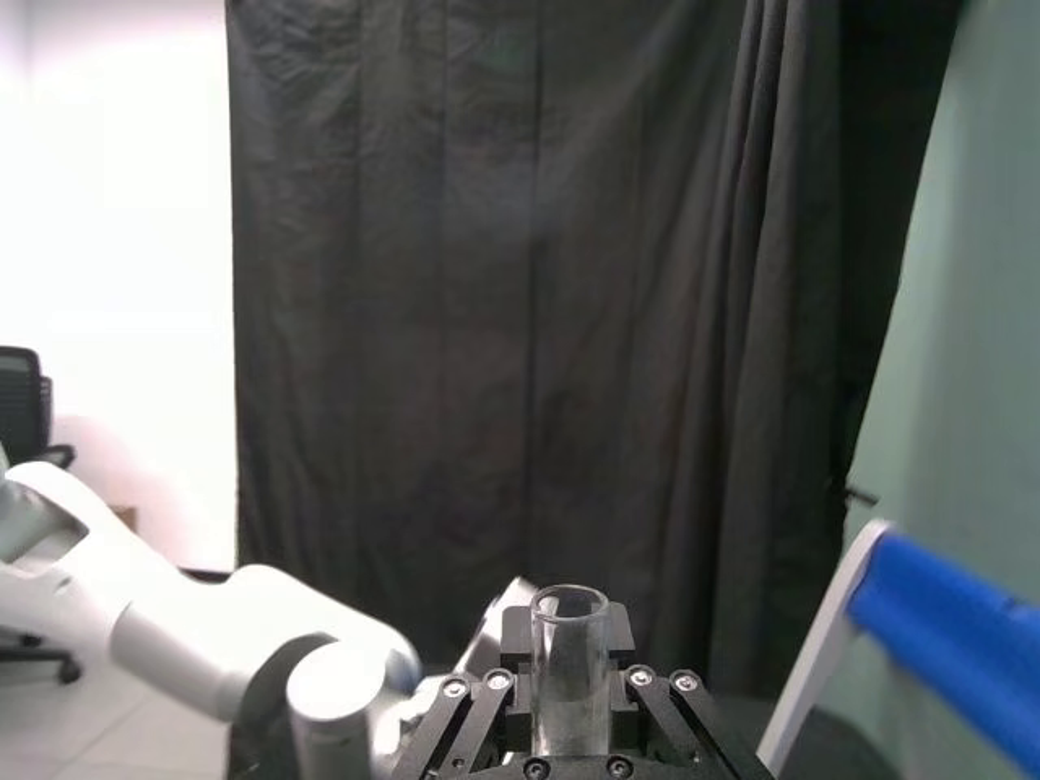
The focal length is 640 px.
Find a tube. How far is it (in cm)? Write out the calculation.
Location: (564, 706)
Edge pixels: (532, 670), (608, 670)
Span in pixels = 608 - 532 = 76 px
Real span ≈ 1.7 cm
Distance = focal length × real span / span in pixels = 640 × 1.7 / 76 = 14.3 cm
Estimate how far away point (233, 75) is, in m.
1.400
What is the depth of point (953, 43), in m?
1.036
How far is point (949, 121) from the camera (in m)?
1.044
